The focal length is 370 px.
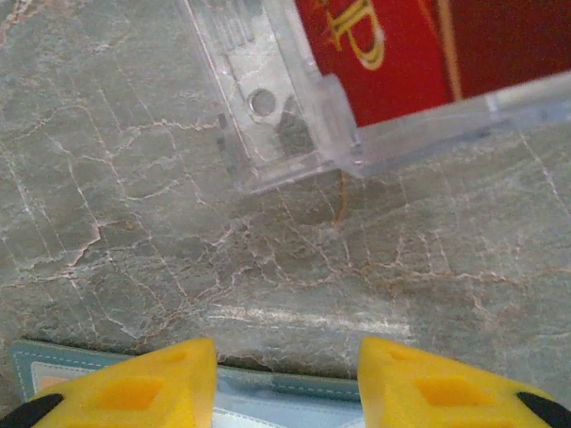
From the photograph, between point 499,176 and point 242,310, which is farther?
point 242,310

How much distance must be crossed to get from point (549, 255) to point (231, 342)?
0.099 meters

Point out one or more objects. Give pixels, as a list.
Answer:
- clear tray [282,115]
- red card [395,50]

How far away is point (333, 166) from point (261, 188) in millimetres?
22

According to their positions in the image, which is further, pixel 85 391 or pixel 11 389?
pixel 11 389

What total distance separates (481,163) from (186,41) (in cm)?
8.5

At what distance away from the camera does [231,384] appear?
0.127 m

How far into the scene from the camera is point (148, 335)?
0.128 metres

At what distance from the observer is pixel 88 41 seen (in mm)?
104

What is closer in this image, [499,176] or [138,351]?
[499,176]

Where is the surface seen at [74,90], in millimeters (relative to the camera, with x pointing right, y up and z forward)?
(-62, 36, 108)

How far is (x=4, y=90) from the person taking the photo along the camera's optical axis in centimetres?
11.2

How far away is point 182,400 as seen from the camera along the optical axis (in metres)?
0.067

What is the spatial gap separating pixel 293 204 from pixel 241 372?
0.062 meters

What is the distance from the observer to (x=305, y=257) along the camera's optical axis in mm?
111

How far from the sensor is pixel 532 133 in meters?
0.092

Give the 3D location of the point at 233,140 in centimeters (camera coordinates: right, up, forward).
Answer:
(-1.5, 2.1, 10.5)

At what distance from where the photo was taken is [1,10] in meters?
0.105
